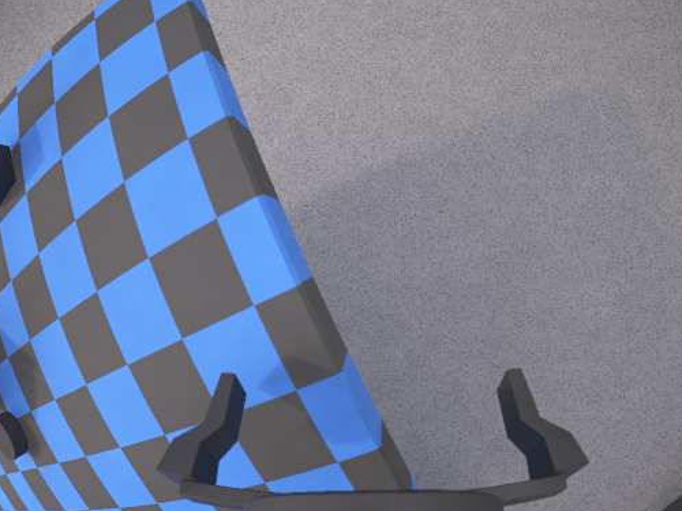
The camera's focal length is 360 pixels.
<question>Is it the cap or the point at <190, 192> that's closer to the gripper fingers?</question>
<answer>point at <190, 192></answer>
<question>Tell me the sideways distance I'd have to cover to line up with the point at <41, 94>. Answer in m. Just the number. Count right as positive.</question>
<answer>-0.198</answer>
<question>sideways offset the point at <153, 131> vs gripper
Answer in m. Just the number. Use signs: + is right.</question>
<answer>-0.098</answer>
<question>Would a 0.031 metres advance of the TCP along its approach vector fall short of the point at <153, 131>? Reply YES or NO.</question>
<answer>YES.</answer>
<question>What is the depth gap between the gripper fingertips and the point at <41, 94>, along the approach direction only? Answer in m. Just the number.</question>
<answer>0.104</answer>
